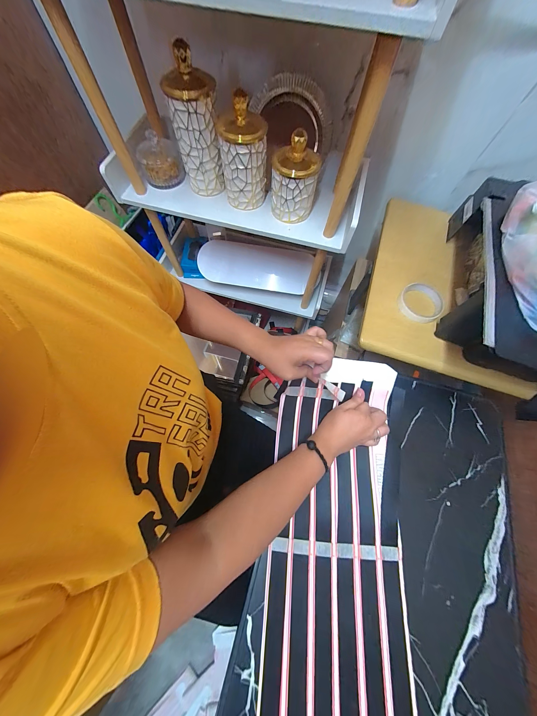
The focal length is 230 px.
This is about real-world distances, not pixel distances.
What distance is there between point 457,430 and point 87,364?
58.5cm

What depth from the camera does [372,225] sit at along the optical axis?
31.88 inches

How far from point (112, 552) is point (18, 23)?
1284 mm

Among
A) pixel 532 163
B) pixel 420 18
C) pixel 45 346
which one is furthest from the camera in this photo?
pixel 532 163

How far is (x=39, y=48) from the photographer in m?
0.68

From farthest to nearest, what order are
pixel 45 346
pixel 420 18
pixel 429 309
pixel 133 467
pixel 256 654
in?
pixel 429 309 > pixel 256 654 > pixel 420 18 > pixel 133 467 > pixel 45 346

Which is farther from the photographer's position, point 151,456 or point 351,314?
point 351,314

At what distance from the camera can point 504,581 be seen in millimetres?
354

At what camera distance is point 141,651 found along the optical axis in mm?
191

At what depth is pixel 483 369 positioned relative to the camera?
44.5 cm

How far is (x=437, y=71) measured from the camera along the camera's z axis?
500 millimetres

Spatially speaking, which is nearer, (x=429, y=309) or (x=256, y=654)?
(x=256, y=654)

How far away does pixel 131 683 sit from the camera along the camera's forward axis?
78.7 cm

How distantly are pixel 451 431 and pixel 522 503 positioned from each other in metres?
0.27

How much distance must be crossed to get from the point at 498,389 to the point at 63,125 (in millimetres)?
1524

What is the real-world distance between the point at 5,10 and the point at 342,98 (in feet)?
2.99

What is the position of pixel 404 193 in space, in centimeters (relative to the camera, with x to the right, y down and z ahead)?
(42.8, -51.7, 71.0)

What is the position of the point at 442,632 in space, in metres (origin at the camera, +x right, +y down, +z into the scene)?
(0.255, 0.401, 0.331)

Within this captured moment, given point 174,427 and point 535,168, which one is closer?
point 174,427

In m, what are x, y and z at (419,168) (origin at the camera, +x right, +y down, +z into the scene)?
(0.435, -0.546, 0.651)

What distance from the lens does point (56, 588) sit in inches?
6.15

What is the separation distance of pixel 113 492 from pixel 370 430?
0.35m

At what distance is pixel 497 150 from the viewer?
1.825 ft
